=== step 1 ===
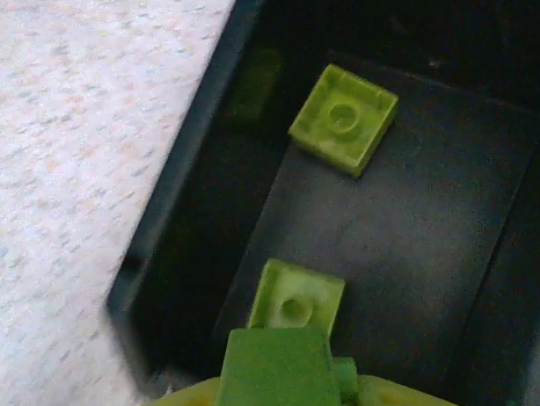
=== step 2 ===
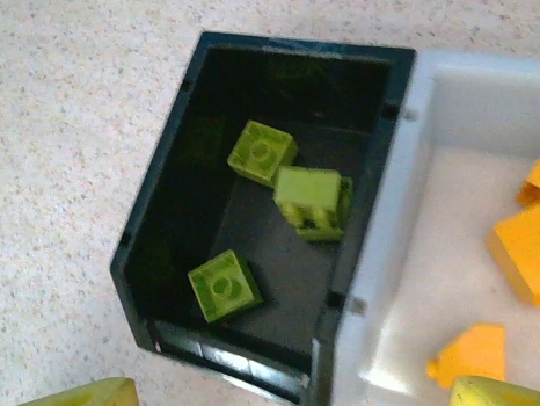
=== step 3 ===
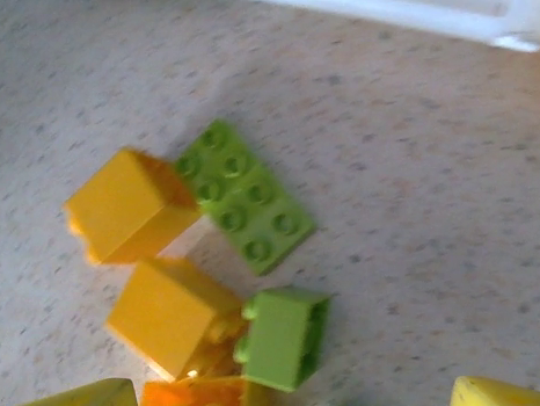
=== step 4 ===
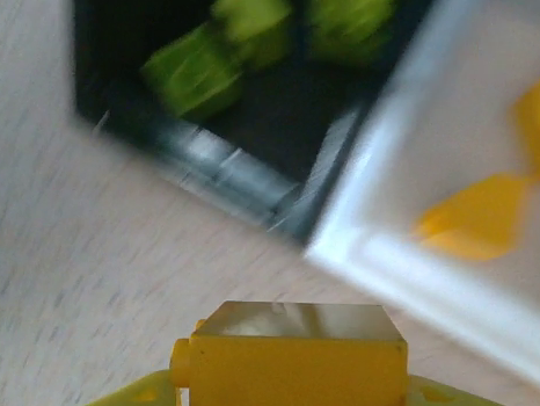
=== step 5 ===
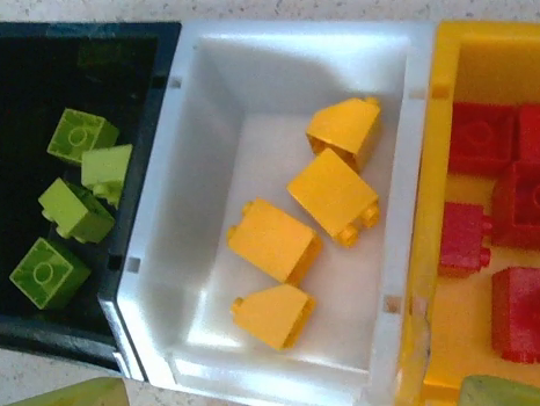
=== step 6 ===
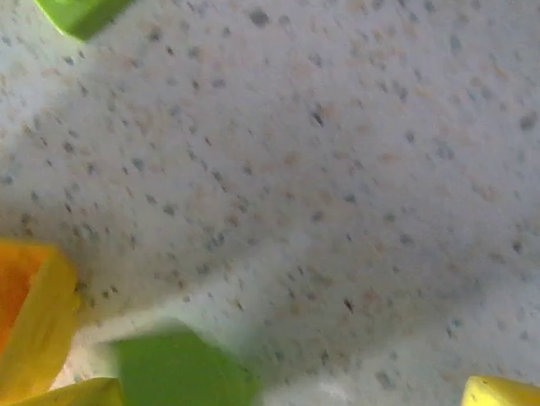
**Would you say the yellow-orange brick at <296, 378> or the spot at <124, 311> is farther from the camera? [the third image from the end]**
The spot at <124, 311>.

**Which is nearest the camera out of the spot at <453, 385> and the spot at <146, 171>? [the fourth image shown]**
The spot at <453, 385>.

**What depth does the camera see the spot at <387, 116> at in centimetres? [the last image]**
10.0 centimetres.

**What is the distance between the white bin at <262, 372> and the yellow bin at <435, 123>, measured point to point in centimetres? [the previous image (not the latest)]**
13.4 centimetres.

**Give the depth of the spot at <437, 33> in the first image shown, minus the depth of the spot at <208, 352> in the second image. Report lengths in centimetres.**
-7.2 centimetres.

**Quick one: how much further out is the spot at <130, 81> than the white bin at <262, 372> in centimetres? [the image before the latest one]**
7.5 centimetres.

